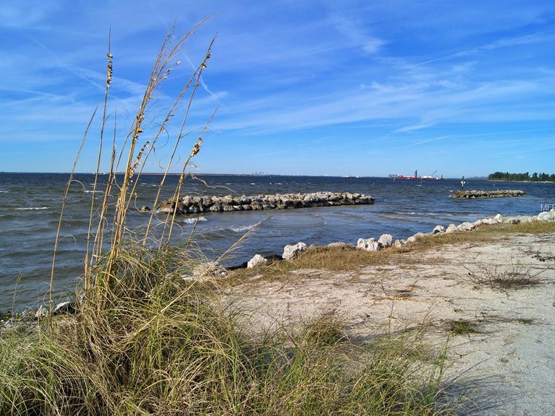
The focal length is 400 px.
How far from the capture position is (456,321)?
411cm

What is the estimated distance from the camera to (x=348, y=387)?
2.33 m

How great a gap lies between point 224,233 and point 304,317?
438 inches

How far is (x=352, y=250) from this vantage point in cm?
917

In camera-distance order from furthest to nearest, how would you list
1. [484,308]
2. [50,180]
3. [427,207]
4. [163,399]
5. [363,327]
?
[50,180] → [427,207] → [484,308] → [363,327] → [163,399]

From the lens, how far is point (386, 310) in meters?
4.54

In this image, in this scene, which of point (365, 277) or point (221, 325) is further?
point (365, 277)

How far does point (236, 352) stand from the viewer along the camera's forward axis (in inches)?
88.0

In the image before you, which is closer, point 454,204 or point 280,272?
point 280,272

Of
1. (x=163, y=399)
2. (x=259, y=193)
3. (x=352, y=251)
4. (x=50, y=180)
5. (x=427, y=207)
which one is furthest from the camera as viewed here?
(x=50, y=180)

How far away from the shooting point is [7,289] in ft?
23.0

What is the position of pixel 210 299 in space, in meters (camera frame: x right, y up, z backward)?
(-0.44, -0.60, -2.59)

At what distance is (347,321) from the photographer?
152 inches

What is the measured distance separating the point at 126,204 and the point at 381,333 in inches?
98.6

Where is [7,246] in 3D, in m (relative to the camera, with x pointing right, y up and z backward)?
(-7.85, -1.11, -11.35)

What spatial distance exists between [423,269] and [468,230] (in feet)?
25.3

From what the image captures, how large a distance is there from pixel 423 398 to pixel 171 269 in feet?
5.61

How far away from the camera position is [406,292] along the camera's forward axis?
5.35 metres

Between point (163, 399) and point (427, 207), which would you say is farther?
point (427, 207)

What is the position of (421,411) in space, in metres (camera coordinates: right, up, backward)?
(0.78, -1.11, -2.21)

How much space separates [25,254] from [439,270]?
9.82 meters

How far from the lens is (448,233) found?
491 inches

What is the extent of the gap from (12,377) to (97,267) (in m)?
0.71
